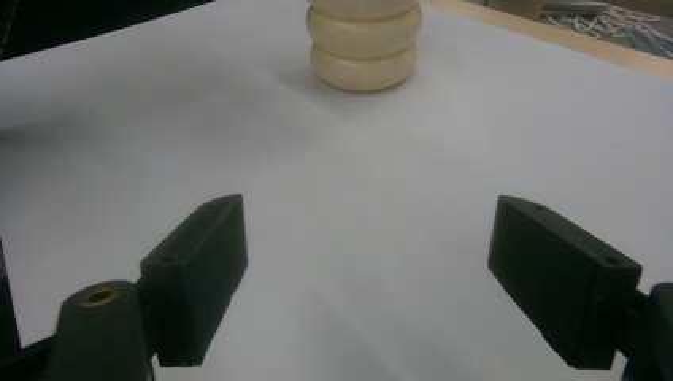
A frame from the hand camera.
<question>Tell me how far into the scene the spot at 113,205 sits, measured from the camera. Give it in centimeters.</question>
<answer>Roughly 23.8 cm</answer>
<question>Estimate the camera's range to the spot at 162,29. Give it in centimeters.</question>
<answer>Roughly 42.8 cm</answer>
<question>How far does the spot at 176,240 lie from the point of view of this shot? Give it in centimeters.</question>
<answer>Roughly 7.4 cm</answer>
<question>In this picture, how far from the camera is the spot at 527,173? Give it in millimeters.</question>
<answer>Roughly 241 mm</answer>
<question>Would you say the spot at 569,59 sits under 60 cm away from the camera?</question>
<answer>Yes</answer>
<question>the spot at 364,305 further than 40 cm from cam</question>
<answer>No</answer>
